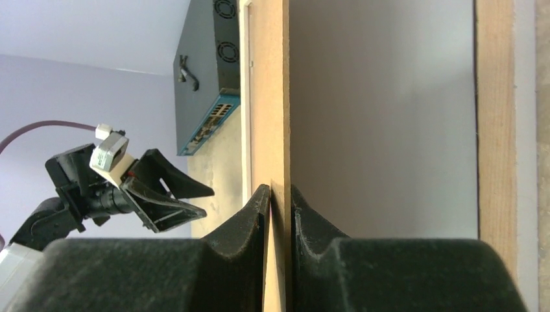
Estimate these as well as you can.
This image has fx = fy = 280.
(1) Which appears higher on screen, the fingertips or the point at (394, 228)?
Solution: the fingertips
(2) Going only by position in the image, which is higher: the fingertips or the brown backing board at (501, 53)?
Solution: the brown backing board at (501, 53)
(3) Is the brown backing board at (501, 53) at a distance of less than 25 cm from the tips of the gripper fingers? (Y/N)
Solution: Y
